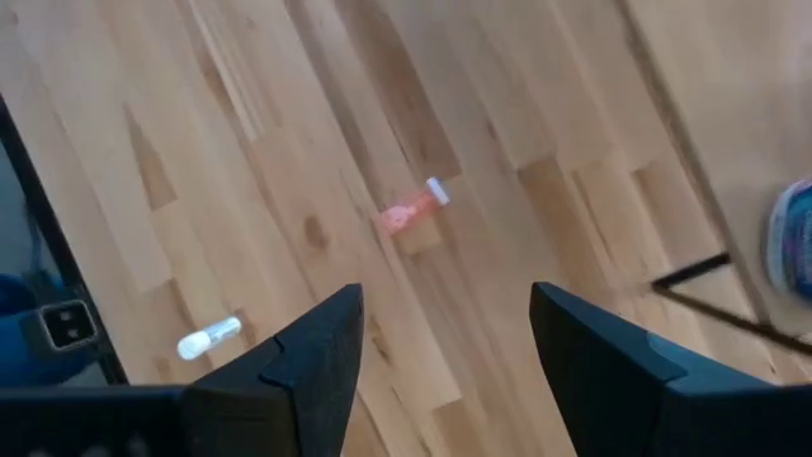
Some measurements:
[request] Right or left: which direction should I push the small white vial @ 208,337 to widen its gap from the photo's centre line?
[reply] left
[request] Would lifting the small white vial @ 208,337 straight up in the picture leave it on the left side of the image?
[reply] yes
